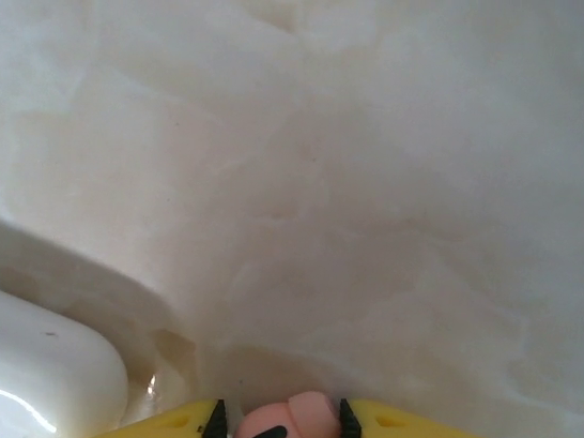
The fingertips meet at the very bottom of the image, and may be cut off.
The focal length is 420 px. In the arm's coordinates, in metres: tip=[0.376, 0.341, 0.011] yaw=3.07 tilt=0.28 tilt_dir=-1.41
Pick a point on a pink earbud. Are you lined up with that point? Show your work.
Pink earbud: at (283, 434)
Where the gripper would land: (284, 420)
Offset right in the image ≈ 0.000 m
Offset up in the image ≈ 0.001 m
Image right, in the arm's axes = (cos(yaw), sin(yaw)) = (cos(3.07), sin(3.07)) = (-0.997, 0.072)
Image up, in the arm's axes = (-sin(yaw), cos(yaw)) = (-0.072, -0.997)
Move = offset right · image right + offset up · image up = 0.000 · (-0.997, 0.072) + 0.001 · (-0.072, -0.997) = (0.000, -0.001) m
Target = tip + move = (0.376, 0.341) + (0.000, -0.001) = (0.376, 0.340) m
Distance to move = √(0.000² + (-0.001)²) = 0.001 m
Lined up (within 0.02 m)? 0.001 < 0.02, so yes
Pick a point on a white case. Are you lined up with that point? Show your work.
White case: at (14, 369)
Where the gripper would land: (284, 420)
Offset right in the image ≈ -0.046 m
Offset up in the image ≈ 0.020 m
Image right, in the arm's axes = (cos(yaw), sin(yaw)) = (cos(3.07), sin(3.07)) = (-0.997, 0.072)
Image up, in the arm's axes = (-sin(yaw), cos(yaw)) = (-0.072, -0.997)
Move = offset right · image right + offset up · image up = -0.046 · (-0.997, 0.072) + 0.020 · (-0.072, -0.997) = (0.044, -0.023) m
Target = tip + move = (0.376, 0.341) + (0.044, -0.023) = (0.420, 0.318) m
Distance to move = √(0.044² + (-0.023)²) = 0.050 m
Lined up (within 0.02 m)? 0.050 ≥ 0.02, so no
